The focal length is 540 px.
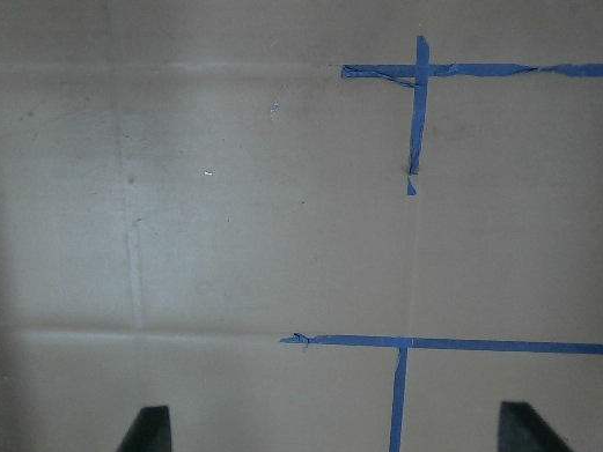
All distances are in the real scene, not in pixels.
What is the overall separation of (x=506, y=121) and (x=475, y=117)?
0.025 meters

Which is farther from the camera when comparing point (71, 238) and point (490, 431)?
point (490, 431)

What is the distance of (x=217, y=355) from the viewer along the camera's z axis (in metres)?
0.515

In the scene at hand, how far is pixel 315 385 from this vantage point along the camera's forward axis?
518 mm

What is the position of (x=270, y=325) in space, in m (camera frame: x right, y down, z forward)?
(-0.029, 0.093, 0.502)

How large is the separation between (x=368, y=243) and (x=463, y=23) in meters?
0.193

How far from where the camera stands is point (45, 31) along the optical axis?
43.8cm

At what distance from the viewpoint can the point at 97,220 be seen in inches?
18.98

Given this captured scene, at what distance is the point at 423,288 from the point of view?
0.483 m

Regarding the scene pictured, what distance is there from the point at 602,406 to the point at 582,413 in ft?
0.061

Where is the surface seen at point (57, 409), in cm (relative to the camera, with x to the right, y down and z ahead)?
(-24.8, 18.7, 54.3)

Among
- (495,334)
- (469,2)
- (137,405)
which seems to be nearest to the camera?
(469,2)

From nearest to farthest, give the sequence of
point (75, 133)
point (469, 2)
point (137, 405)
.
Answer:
point (469, 2)
point (75, 133)
point (137, 405)

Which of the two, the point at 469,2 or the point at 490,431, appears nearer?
the point at 469,2

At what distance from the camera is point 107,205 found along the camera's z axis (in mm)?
478

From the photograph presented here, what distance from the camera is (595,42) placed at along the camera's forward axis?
41.8 centimetres

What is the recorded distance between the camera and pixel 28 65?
0.446 m

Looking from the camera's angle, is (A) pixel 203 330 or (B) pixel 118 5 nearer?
(B) pixel 118 5

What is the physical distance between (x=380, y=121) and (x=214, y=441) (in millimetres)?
353

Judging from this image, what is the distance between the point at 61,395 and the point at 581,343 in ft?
1.640

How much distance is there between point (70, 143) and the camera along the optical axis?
0.464 metres

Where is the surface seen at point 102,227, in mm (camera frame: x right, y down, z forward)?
(-180, 1, 484)

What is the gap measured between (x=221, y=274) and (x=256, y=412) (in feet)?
0.482
